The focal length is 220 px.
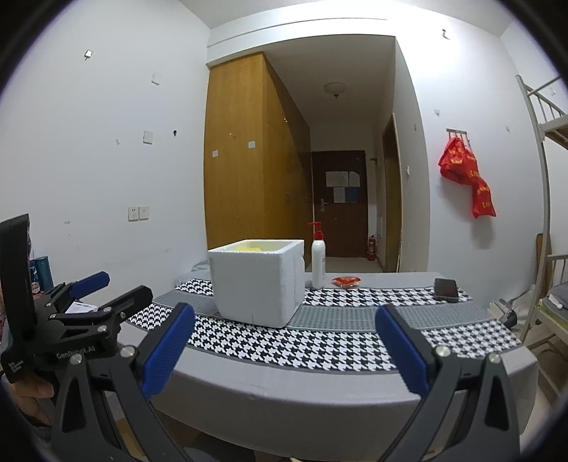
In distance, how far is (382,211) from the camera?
10.202ft

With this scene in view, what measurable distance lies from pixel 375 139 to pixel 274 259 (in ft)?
12.047

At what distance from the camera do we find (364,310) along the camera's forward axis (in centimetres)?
47.5

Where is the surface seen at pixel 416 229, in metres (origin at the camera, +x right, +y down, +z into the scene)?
(1.109, -0.109, 1.594)

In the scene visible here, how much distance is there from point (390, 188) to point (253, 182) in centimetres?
196.1

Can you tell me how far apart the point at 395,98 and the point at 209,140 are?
1.899m

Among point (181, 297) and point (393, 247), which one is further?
point (393, 247)

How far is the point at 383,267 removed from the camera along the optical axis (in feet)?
9.708

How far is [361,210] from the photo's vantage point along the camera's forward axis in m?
3.839

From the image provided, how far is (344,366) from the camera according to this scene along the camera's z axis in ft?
0.961

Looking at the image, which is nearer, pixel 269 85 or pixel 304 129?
pixel 269 85

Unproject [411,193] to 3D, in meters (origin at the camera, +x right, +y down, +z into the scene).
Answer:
(1.134, -0.428, 1.668)

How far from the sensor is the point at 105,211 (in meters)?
0.903

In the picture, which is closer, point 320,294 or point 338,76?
point 320,294

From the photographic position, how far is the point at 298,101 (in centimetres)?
268.8

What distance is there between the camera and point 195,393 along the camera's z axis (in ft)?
0.880

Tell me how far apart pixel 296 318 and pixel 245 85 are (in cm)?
196.4

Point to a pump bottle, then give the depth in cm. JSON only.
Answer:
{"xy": [318, 261], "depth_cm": 62.4}
